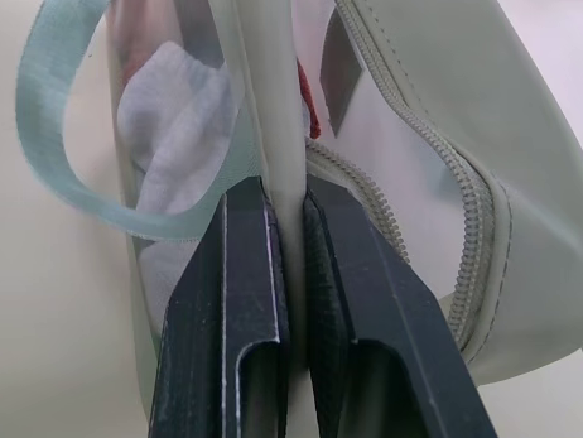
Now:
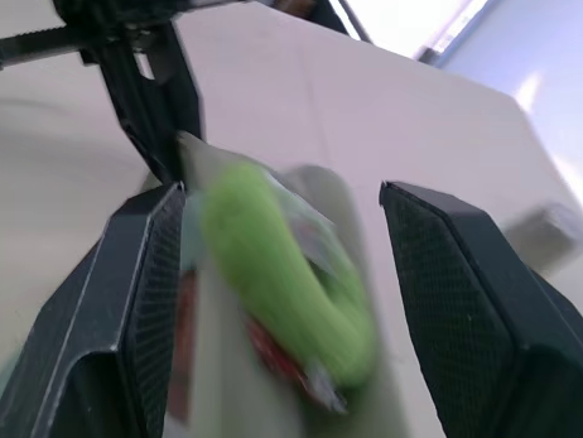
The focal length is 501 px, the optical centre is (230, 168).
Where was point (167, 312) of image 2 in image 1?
on the gripper
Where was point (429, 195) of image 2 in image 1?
on the gripper
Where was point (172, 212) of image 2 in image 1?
on the gripper
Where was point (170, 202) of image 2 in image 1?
on the gripper
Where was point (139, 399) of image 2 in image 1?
on the gripper
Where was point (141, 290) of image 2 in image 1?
on the gripper
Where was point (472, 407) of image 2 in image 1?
on the gripper
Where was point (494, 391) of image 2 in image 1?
on the gripper
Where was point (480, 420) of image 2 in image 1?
on the gripper
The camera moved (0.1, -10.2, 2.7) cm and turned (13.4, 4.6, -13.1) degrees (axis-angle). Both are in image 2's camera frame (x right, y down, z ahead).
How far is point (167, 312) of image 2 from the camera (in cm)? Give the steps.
Match in image 1: it moves with the camera, so can't triangulate
Depth ≈ 7.9 cm
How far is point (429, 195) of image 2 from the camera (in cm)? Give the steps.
Match in image 1: it moves with the camera, so can't triangulate
Depth ≈ 8.8 cm
